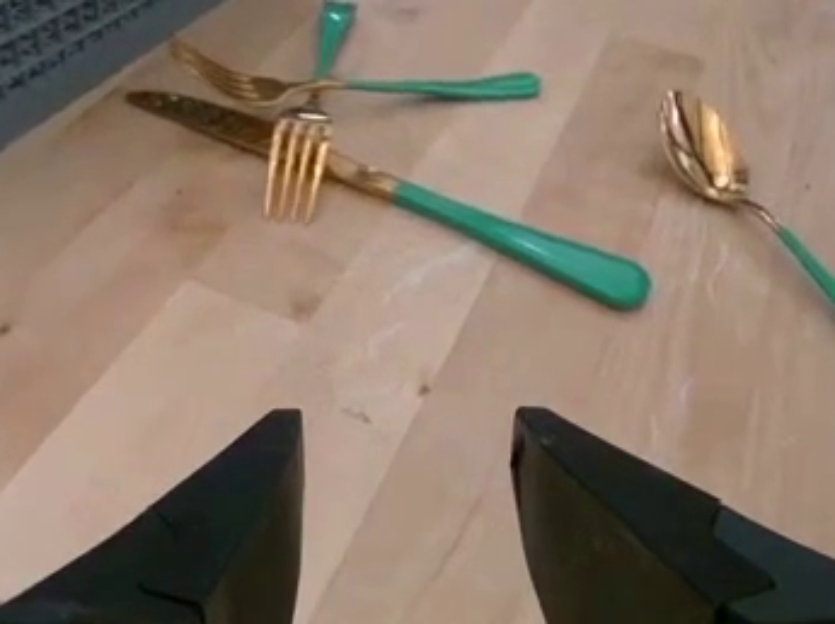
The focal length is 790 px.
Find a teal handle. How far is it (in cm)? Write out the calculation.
Location: (586, 269)
Endpoints: (400, 186), (648, 296)
Apparent span = √((648 − 400)² + (296 − 186)²) = 271 px
Physical span ≈ 9.8 cm
Depth = focal length × physical span / apparent span = 790 × 9.8 / 271 = 28.6 cm
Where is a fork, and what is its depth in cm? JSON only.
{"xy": [260, 90], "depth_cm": 32.5}
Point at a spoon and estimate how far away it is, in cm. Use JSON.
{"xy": [695, 136], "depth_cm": 31.7}
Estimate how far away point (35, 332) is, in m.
0.255
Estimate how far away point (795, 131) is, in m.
0.348
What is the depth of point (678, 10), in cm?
41.7
